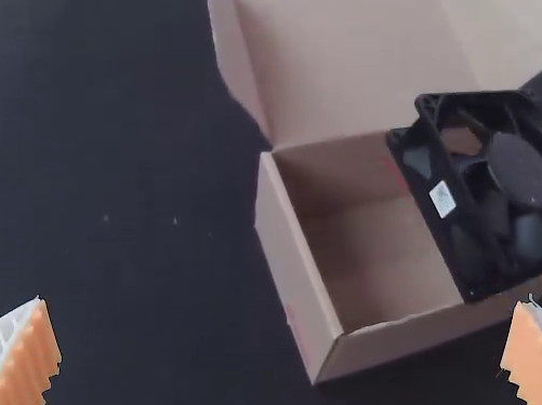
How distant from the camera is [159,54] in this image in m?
0.53

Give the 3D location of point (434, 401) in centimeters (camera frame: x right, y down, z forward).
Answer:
(11.0, 13.4, 37.0)

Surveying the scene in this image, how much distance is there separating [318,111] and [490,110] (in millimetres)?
122

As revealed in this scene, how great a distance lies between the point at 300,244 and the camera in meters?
0.33

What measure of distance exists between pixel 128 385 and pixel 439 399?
207 mm

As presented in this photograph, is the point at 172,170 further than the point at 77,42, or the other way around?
the point at 77,42

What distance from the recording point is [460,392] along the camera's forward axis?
0.38m

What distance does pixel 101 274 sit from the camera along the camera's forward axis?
0.40 m

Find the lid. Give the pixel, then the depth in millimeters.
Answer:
(367,48), 398 millimeters

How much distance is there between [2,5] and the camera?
0.57 meters

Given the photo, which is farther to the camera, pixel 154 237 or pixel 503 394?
pixel 154 237

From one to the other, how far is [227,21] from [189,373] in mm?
221

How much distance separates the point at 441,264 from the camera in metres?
0.43

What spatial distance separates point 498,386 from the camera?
0.38m

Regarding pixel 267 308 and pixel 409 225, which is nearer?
pixel 267 308

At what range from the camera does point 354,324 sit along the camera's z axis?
15.64 inches

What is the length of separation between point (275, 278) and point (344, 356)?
94 millimetres

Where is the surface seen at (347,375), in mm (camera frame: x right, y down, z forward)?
(50, 114, 378)
